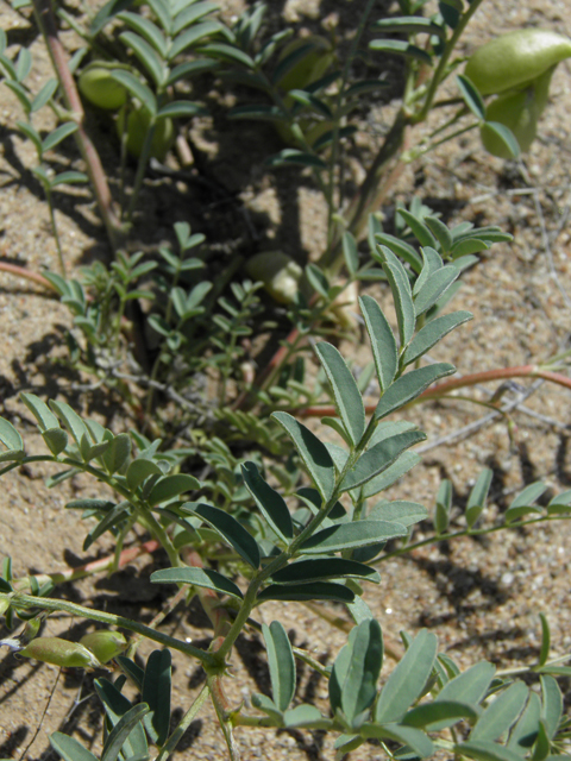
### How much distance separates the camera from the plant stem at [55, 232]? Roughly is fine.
It's about 18 cm away.

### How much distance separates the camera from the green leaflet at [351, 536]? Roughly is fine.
It's about 11 cm away.

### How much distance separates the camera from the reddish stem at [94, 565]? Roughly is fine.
It's about 16 cm away.

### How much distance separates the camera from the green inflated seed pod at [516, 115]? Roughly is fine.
It's about 19 cm away.

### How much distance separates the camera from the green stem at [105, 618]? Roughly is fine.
It's about 12 cm away.

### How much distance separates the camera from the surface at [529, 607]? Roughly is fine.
It's about 18 cm away.

